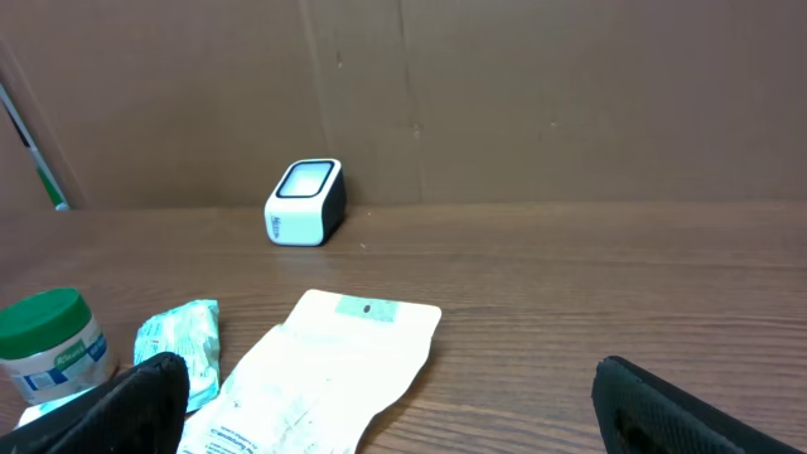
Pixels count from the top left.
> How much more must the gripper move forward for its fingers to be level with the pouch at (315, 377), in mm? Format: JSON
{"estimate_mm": 167}
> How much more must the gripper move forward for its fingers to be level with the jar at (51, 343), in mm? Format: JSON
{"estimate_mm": 182}
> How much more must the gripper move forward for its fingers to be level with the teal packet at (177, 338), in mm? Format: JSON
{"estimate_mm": 219}
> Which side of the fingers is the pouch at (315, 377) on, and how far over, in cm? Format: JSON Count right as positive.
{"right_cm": -6.6}
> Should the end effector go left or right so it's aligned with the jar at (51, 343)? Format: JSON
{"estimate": "left"}
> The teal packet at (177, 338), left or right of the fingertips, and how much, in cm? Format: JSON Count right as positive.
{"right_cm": -20.3}
